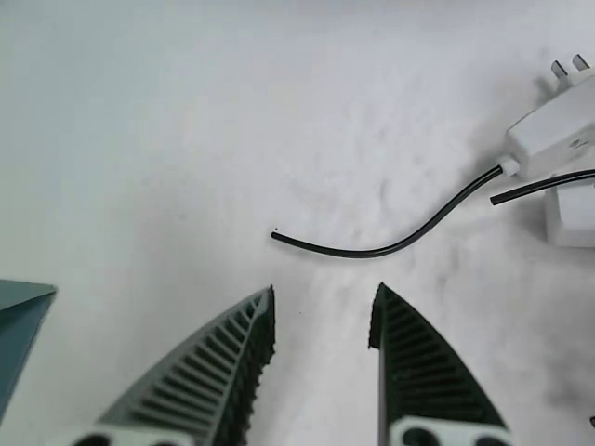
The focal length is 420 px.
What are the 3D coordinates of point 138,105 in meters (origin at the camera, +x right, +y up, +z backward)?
(-0.084, 0.063, -0.238)

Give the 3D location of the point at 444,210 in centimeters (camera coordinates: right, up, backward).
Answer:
(6.7, 0.3, -18.2)

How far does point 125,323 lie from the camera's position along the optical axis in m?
0.185

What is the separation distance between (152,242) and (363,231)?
9.8cm

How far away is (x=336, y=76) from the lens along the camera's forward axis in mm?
227

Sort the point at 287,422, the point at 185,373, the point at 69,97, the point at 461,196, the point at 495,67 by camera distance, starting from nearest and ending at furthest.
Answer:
the point at 185,373, the point at 287,422, the point at 461,196, the point at 495,67, the point at 69,97

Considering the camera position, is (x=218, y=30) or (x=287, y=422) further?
(x=218, y=30)

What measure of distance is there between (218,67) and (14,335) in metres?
0.168

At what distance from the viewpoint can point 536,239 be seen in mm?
176

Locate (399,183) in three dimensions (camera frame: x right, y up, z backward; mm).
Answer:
(51, 16, -195)

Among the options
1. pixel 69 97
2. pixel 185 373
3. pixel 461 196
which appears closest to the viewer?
pixel 185 373

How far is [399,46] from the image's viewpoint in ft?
0.750

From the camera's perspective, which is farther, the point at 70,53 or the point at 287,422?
the point at 70,53

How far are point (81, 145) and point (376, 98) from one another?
0.160m

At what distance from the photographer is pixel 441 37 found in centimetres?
22.7

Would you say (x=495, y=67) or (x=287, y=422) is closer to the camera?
(x=287, y=422)

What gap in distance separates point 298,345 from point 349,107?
12.0 cm

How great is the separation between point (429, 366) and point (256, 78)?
18.4 cm

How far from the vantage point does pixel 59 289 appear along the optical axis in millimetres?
197

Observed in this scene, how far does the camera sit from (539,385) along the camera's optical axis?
0.155 meters

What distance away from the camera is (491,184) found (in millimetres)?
188

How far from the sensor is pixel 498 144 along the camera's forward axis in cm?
19.6

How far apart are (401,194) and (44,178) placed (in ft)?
0.605
